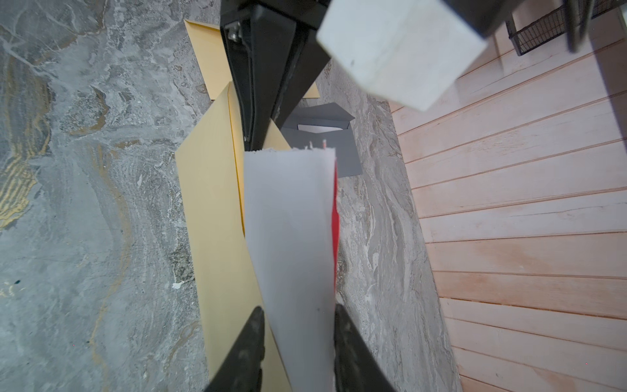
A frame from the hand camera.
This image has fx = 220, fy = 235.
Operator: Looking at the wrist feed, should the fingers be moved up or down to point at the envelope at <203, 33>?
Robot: up
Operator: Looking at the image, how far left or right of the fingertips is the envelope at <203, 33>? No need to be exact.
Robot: left: 14cm
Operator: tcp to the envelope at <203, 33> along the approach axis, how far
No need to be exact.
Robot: about 31cm
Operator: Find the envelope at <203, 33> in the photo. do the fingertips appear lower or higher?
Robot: lower
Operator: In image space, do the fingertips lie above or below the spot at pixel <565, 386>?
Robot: above
